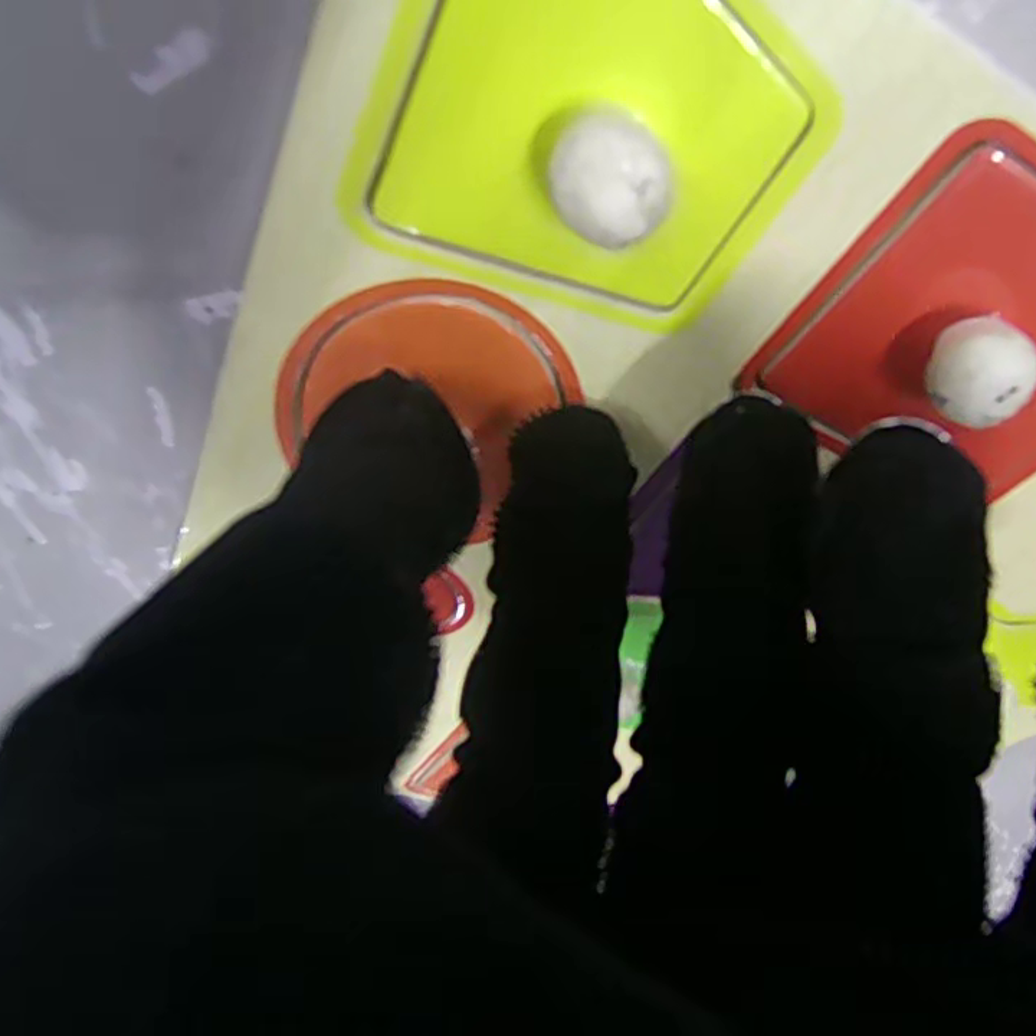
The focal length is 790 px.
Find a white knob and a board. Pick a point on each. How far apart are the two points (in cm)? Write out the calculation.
White knob: at (987, 357), depth ≈ 9.8 cm
Board: at (872, 203), depth ≈ 9.5 cm
Offset in the image plane ≈ 2.4 cm
Depth offset = 9.8 - 9.5 = 0.3 cm
Distance = √(offset in the image plane² + depth offset²) = √(2.4² + 0.3²) = 2.4 cm
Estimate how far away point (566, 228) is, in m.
0.098
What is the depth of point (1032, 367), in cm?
9.9
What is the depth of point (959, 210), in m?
0.094
